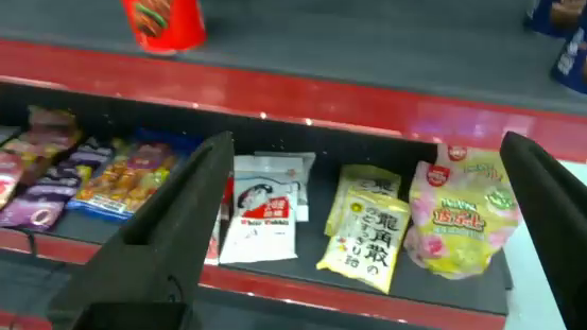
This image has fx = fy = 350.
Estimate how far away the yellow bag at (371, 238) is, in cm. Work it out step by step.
True size ≈ 11.9 cm
Endpoints: (339, 227), (399, 249)
Size in the image = √((399 - 339)² + (249 - 227)²) = 64 px
Depth = focal length · true size / size in the image = 350 · 11.9 / 64 = 65.1 cm
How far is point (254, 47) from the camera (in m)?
0.351
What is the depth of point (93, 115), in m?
0.843
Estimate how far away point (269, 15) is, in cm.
41.7
